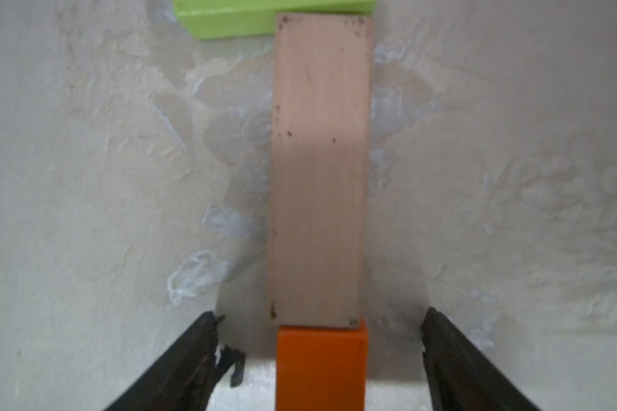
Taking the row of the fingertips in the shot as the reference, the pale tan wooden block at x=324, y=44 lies above it.
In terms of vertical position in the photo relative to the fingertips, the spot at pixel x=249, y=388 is further down.
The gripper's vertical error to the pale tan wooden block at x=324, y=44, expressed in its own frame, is 0.086m up.
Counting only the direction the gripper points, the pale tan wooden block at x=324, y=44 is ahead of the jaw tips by 0.028m.
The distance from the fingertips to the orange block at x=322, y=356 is 0.010m.
